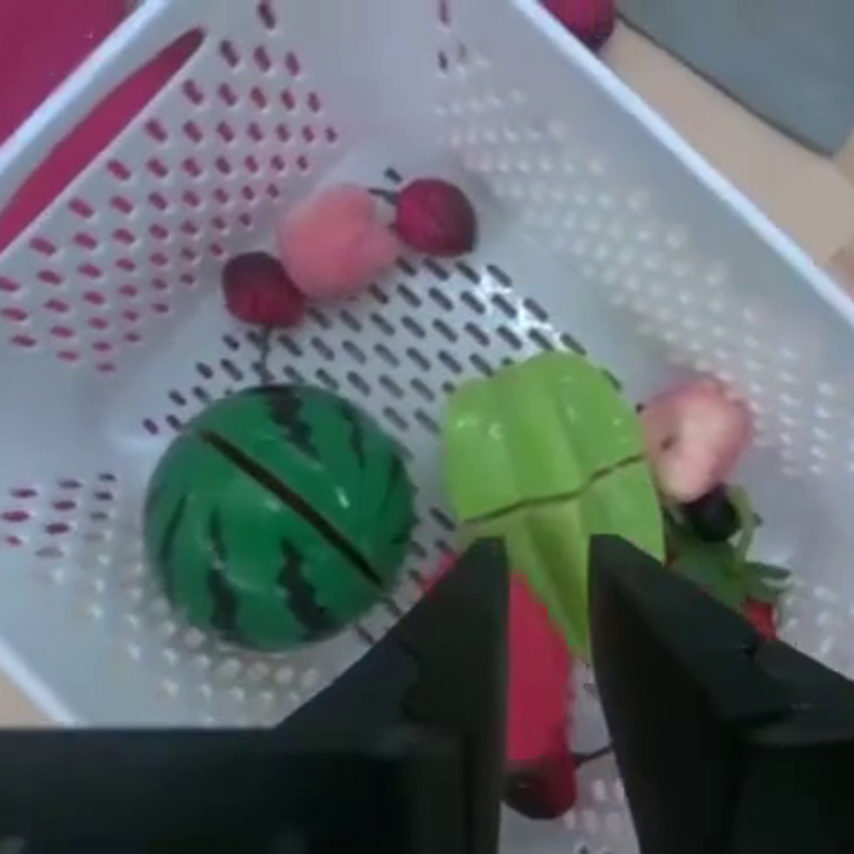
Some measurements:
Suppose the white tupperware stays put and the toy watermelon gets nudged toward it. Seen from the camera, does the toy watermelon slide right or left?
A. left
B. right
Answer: B
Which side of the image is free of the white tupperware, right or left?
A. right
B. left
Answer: B
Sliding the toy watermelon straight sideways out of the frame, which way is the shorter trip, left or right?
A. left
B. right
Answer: A
